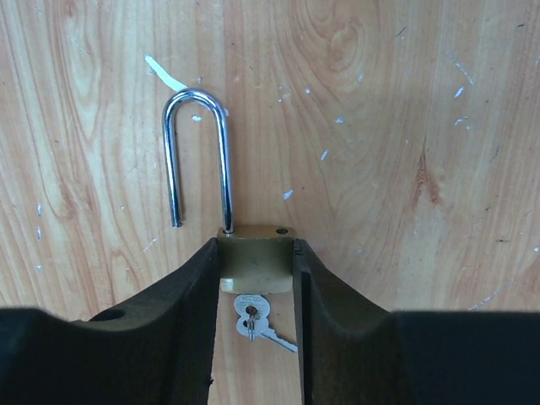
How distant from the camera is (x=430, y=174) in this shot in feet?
0.474

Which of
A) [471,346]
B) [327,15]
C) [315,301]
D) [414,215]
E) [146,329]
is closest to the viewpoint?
[471,346]

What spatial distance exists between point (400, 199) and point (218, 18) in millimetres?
97

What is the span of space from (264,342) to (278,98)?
0.113 m

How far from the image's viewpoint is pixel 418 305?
169mm

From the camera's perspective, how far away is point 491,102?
13.5 centimetres

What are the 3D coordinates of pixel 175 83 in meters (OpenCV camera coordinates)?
(-0.033, -0.042, 0.129)

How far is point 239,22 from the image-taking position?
0.122 meters

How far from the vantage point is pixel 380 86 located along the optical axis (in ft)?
0.431

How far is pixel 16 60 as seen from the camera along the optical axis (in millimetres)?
125

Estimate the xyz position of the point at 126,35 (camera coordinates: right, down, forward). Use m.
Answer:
(-0.049, -0.057, 0.123)

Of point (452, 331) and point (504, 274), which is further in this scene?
point (504, 274)

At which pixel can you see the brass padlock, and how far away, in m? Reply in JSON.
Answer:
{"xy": [255, 267], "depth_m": 0.144}

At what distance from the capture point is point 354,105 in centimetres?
13.4

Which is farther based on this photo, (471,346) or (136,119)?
(136,119)

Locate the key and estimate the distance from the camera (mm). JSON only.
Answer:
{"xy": [250, 319], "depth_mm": 165}

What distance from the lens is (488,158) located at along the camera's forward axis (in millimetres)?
143

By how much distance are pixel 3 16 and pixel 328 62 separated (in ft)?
0.360

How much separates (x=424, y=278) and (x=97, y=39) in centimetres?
16.2
